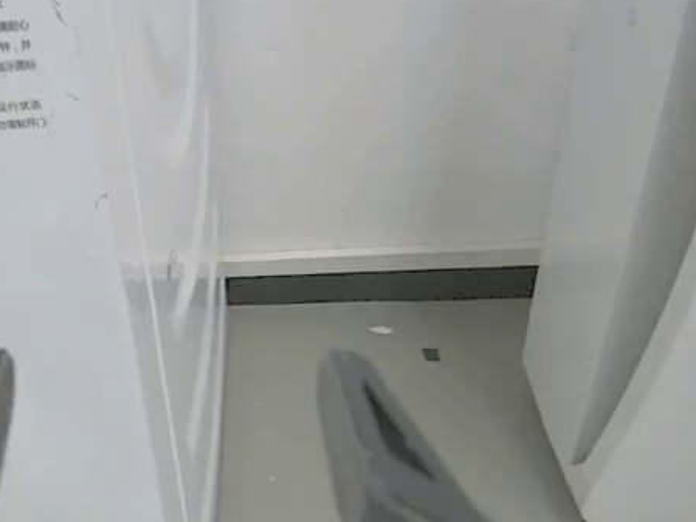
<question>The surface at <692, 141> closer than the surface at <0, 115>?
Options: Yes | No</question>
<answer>No</answer>
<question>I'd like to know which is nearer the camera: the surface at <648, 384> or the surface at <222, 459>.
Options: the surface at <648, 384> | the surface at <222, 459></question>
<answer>the surface at <648, 384></answer>
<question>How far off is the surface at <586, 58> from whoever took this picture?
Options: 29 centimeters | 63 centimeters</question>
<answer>63 centimeters</answer>
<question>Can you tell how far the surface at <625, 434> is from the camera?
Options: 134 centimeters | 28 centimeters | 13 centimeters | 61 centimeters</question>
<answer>61 centimeters</answer>
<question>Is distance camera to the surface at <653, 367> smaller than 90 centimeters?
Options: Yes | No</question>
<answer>Yes</answer>
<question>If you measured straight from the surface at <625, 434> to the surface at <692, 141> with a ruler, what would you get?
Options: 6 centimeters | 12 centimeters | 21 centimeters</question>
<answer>21 centimeters</answer>
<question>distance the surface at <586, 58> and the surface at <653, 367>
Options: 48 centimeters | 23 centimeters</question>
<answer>23 centimeters</answer>
